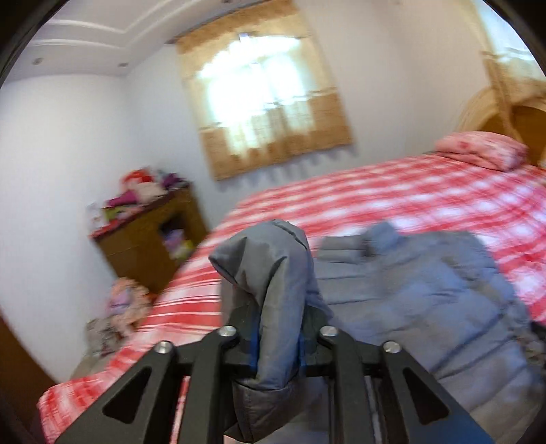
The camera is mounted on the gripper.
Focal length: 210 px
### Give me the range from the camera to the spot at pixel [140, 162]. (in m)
2.062m

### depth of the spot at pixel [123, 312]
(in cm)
124.5cm

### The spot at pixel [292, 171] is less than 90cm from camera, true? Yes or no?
no

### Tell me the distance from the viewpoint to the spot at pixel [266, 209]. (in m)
0.985m

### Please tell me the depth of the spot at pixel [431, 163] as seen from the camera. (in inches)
34.7in

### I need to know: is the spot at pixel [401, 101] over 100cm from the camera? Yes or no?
yes

